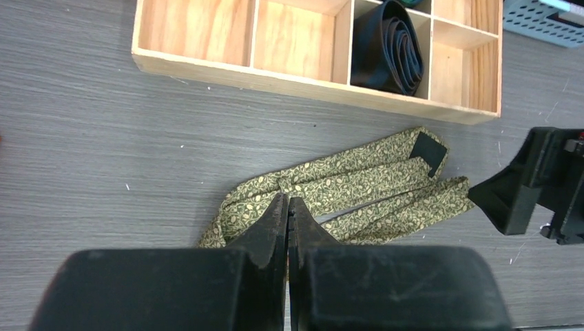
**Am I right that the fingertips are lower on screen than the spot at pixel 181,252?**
No.

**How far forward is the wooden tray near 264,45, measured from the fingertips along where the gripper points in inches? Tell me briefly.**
About 10.1 inches.

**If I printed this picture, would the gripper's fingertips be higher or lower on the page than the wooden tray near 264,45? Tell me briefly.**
In the picture, the gripper's fingertips appear lower than the wooden tray near 264,45.

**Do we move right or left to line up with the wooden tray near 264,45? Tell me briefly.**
Left, no doubt.

